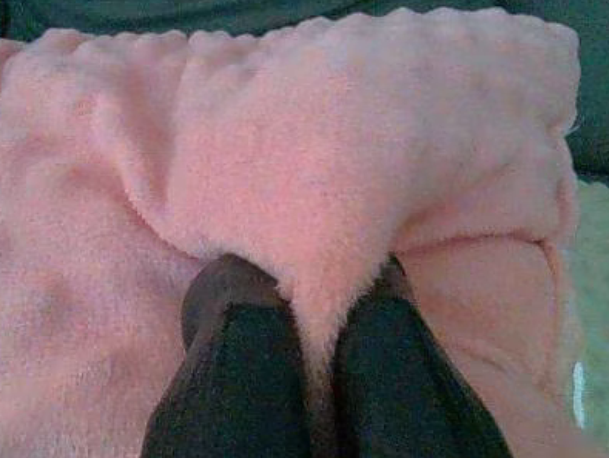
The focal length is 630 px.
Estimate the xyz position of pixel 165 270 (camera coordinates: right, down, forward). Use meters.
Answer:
(-0.024, 0.007, 0.104)

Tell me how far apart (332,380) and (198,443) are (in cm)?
1.9

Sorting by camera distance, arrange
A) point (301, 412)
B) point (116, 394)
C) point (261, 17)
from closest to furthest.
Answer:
point (301, 412) → point (116, 394) → point (261, 17)

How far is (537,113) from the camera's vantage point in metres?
0.148

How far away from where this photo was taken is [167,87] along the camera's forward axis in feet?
0.471

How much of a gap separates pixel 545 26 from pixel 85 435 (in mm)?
163

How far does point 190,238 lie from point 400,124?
1.52 inches

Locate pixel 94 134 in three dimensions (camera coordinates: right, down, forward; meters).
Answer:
(-0.044, -0.019, 0.125)

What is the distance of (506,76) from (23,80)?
11.8 cm

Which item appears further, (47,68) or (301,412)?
(47,68)

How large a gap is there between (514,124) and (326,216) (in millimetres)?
74

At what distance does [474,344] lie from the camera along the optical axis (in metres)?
0.111

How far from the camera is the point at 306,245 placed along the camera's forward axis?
0.080 metres

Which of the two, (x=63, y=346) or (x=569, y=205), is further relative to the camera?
(x=569, y=205)

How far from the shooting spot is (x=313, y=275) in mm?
77

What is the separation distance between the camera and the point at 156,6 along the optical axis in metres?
0.562

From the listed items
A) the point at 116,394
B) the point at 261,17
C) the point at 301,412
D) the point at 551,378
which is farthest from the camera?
the point at 261,17

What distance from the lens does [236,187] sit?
98 mm

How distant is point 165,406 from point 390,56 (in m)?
0.083

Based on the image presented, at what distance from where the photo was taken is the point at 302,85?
0.107 m

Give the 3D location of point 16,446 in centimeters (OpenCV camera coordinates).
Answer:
(-4.0, 3.0, 8.3)

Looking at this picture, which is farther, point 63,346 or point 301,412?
point 63,346

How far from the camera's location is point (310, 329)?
0.241 ft
